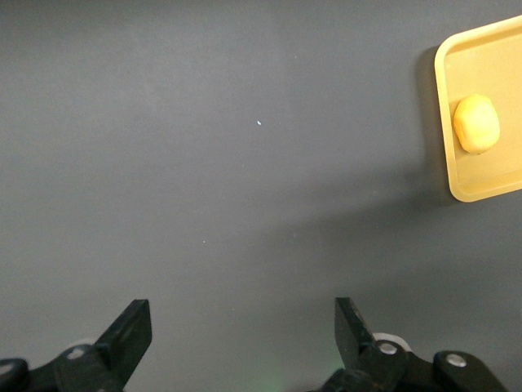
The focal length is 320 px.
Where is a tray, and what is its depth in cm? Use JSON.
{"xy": [479, 60], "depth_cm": 49.4}
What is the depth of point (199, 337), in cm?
60.4
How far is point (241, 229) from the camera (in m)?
0.553
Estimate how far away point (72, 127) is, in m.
0.502
